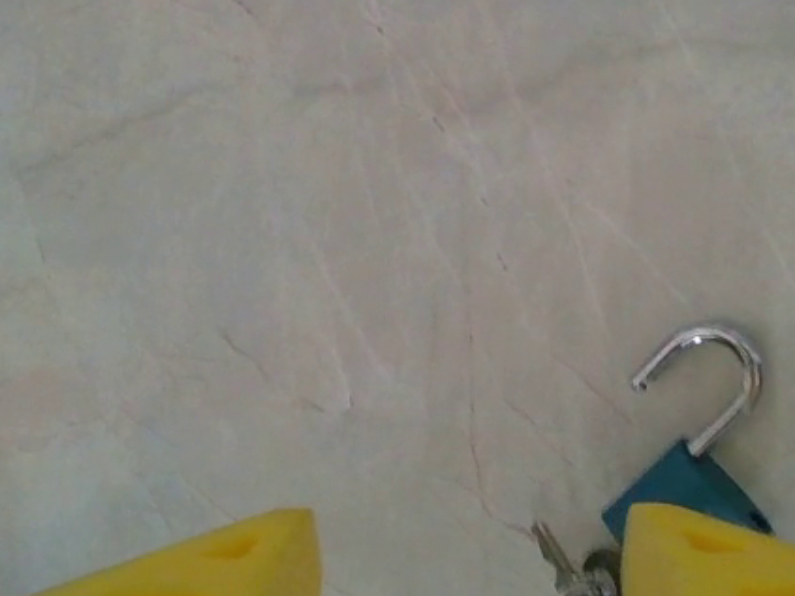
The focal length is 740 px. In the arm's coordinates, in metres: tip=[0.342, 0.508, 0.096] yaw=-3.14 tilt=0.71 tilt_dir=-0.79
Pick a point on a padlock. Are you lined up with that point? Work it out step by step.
Padlock: at (688, 480)
Going straight down, the gripper lands at: (656, 435)
Error right in the picture ≈ 0.009 m
Error up in the picture ≈ -0.006 m
Picture right, in the arm's axes = (cos(yaw), sin(yaw)) = (cos(-3.14), sin(-3.14)) = (-1.000, -0.002)
Picture up, in the arm's axes = (-sin(yaw), cos(yaw)) = (0.002, -1.000)
Move = error right * picture right + error up * picture up = 0.009 * (-1.000, -0.002) + (-0.006) * (0.002, -1.000) = (-0.009, 0.006) m
Target = tip + move = (0.342, 0.508) + (-0.009, 0.006) = (0.333, 0.514) m
Distance to move = sqrt((-0.009)^2 + 0.006^2) = 0.011 m
Lined up (within 0.02 m)? 0.011 < 0.02, so yes
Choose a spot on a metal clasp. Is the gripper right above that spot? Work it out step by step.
Metal clasp: at (698, 335)
Going straight down, the gripper lands at: (656, 435)
Error right in the picture ≈ 0.010 m
Error up in the picture ≈ 0.022 m
Picture right, in the arm's axes = (cos(yaw), sin(yaw)) = (cos(-3.14), sin(-3.14)) = (-1.000, -0.002)
Picture up, in the arm's axes = (-sin(yaw), cos(yaw)) = (0.002, -1.000)
Move = error right * picture right + error up * picture up = 0.010 * (-1.000, -0.002) + 0.022 * (0.002, -1.000) = (-0.010, -0.022) m
Target = tip + move = (0.342, 0.508) + (-0.010, -0.022) = (0.332, 0.486) m
Distance to move = sqrt((-0.010)^2 + (-0.022)^2) = 0.024 m
Lined up (within 0.02 m)? 0.024 >= 0.02, so no
